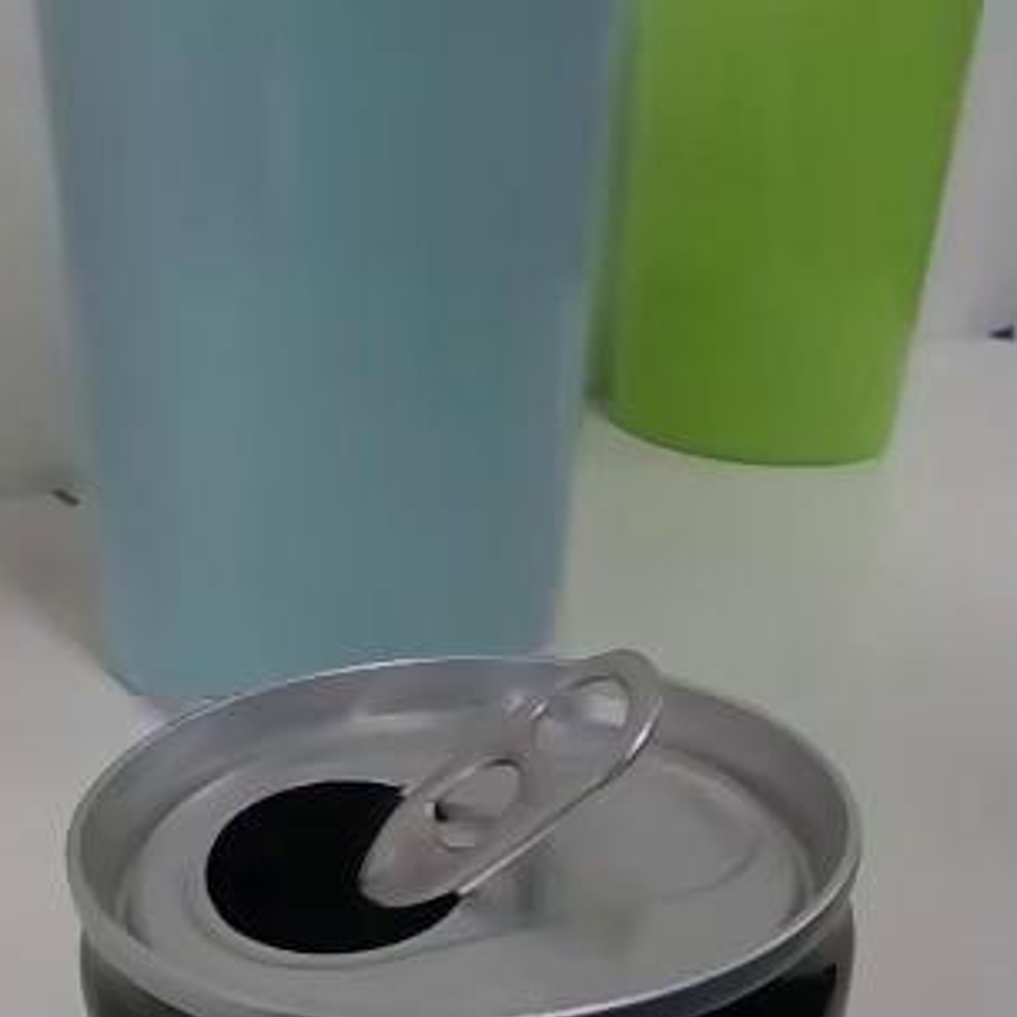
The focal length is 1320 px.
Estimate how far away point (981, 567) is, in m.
0.542
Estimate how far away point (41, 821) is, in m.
0.345
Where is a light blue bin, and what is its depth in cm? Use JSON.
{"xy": [332, 202], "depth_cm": 31.4}
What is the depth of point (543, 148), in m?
0.330
